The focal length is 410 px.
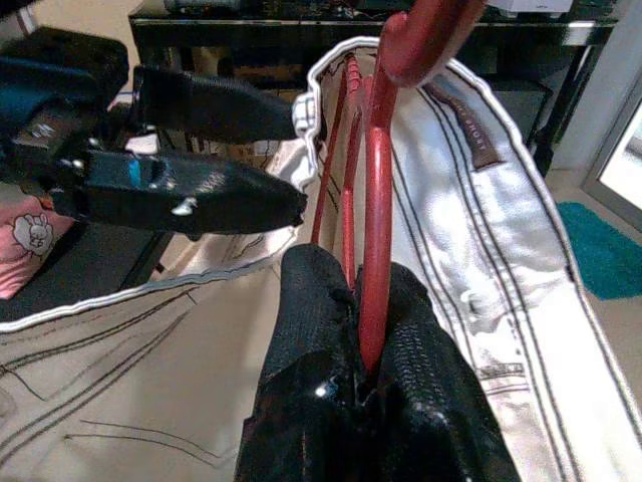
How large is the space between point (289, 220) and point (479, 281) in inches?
2.76

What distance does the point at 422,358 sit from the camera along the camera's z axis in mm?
59

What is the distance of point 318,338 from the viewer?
0.203ft

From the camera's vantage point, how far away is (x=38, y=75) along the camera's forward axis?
4.99 inches

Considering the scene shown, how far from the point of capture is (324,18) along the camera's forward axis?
100.7 cm

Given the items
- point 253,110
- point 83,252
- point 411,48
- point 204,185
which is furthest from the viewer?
point 83,252

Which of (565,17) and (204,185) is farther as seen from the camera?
(565,17)

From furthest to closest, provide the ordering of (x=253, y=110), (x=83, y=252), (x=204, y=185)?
(x=83, y=252), (x=253, y=110), (x=204, y=185)

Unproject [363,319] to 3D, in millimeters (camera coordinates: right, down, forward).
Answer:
(7, 13, 65)

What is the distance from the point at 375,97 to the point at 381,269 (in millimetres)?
28

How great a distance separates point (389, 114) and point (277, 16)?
3.552 feet

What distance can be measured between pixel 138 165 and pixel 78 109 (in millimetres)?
34

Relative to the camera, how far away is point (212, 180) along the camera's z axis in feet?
0.386

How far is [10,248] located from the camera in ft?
2.460

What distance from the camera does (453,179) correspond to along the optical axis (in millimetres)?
143

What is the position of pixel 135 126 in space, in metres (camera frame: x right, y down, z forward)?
(-0.080, -0.048, 0.175)

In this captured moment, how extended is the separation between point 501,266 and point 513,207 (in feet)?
0.068

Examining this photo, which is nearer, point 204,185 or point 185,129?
point 204,185

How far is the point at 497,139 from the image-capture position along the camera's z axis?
0.133 metres

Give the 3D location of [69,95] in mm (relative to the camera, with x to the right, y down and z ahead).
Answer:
(-81, -45, 130)

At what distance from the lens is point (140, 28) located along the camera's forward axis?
3.116 ft

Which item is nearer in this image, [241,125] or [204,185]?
[204,185]
